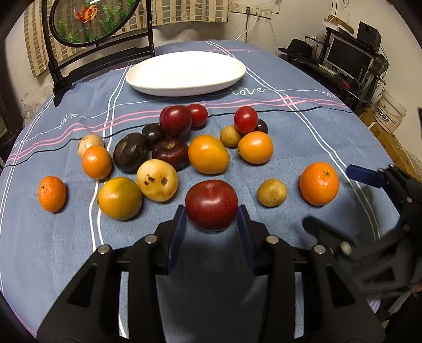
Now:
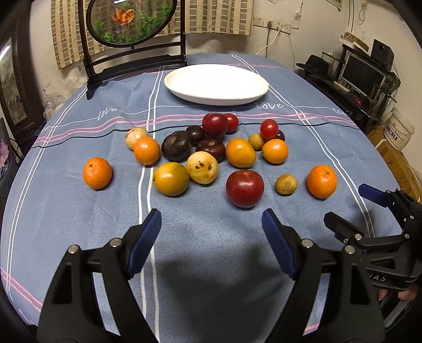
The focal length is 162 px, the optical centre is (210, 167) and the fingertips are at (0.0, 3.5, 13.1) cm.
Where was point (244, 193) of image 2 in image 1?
[207, 214]
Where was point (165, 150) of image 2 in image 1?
[116, 160]
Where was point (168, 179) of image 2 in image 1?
[112, 201]
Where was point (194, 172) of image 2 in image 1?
[144, 189]
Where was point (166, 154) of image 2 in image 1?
[118, 165]
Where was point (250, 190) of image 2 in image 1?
[215, 210]
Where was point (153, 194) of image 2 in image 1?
[103, 219]
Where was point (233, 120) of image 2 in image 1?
[200, 112]
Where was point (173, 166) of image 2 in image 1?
[117, 183]
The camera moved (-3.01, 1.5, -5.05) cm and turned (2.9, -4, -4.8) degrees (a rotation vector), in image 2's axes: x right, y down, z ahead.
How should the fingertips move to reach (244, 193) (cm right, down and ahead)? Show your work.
In image 1: (207, 214)
Lens distortion: small
With the camera's turn undone = (207, 214) rotated by (-2.9, 4, 4.8) degrees = (214, 223)
Shift in x = 214 − 244 = -30 px
Pixels from centre = 214 − 210 = 4 px
Depth = (focal length × move right − pixels from centre × move ahead) / shift = (162 × (-3.01) − 4 × (-5.05)) / (-30) = (-487.62 − (-20.2)) / (-30) = -467.42 / (-30) = 15.6 cm
Right of the camera = (x − centre x) × depth / focal length = (244 − 210) × 15.6 / 162 = 3.3 cm
Down from the camera = (y − centre y) × depth / focal length = (193 − 167) × 15.6 / 162 = 2.5 cm
Offset = (right, down, depth) − fingertips = (3.3, 2.5, 15.6) − (0.0, 3.5, 13.1) = (3.3, -1.0, 2.5) cm
If I closed now, would that point be between the fingertips? no
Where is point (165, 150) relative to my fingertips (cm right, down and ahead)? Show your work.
In image 1: (116, 160)
Lens distortion: too large to triangulate
Depth by eye ≈ 21.5 cm
Right of the camera ≈ -6.2 cm
Down from the camera ≈ -2.3 cm
Offset = (right, down, depth) − fingertips = (-6.2, -2.3, 21.5) − (0.0, 3.5, 13.1) = (-6.2, -5.8, 8.4) cm
If I closed now, would that point be between the fingertips? no
